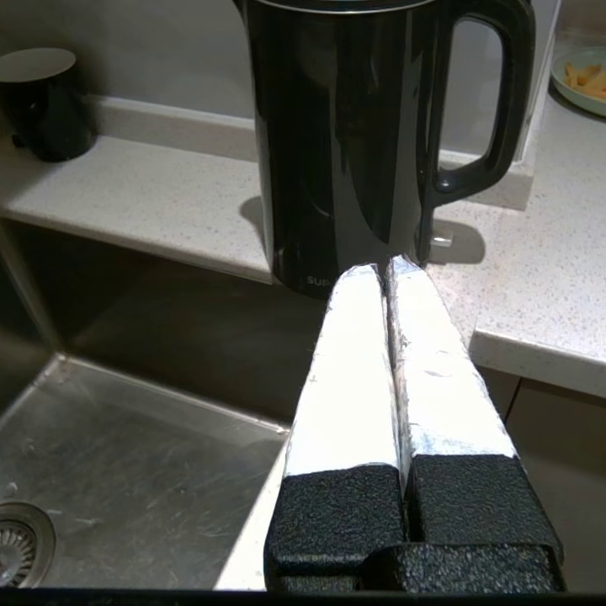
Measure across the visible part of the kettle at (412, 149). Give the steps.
Physical size ≈ 18.4 cm
Edge pixels: (257, 149), (516, 149)
Size in pixels = 516 − 257 = 259 px
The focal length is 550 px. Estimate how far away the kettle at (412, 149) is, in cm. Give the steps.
Depth = focal length × physical size ÷ size in pixels = 550 × 18.4 ÷ 259 = 39.1 cm
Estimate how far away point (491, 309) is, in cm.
44.7
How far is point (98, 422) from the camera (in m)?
0.625
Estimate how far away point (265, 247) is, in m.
0.472
